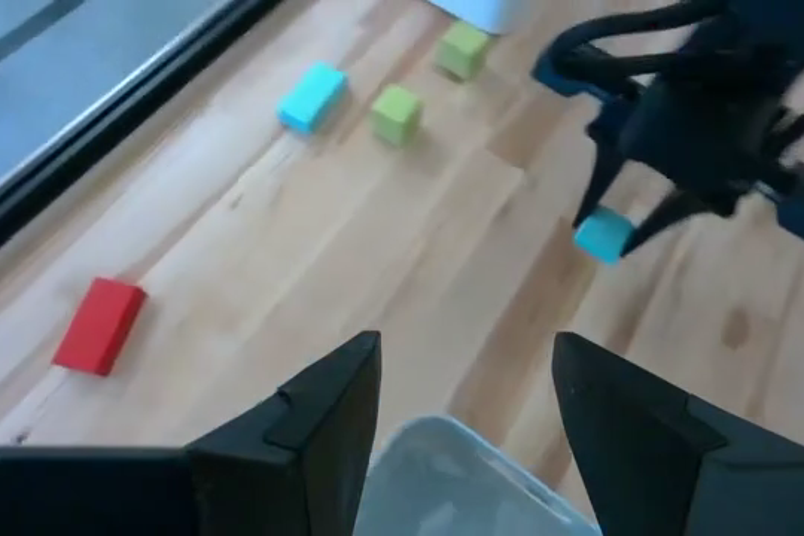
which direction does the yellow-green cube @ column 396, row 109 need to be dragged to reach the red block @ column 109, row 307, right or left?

left

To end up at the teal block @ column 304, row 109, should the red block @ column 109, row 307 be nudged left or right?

right

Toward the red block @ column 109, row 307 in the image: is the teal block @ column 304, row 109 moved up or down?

down

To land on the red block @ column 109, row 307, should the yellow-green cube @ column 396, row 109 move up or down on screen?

down

